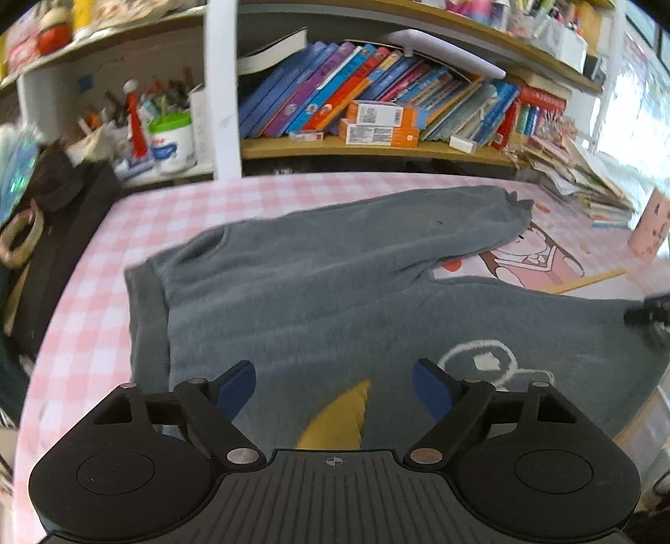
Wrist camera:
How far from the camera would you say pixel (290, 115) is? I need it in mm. Depth: 501 millimetres.
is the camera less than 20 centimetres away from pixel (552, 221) nope
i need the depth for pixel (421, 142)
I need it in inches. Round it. Roughly 23 inches.
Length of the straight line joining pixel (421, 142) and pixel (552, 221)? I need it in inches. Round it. Just about 12 inches.
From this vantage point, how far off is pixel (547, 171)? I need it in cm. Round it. Estimated at 55 centimetres.
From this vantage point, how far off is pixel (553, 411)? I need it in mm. Roughly 73 millimetres from the viewpoint.
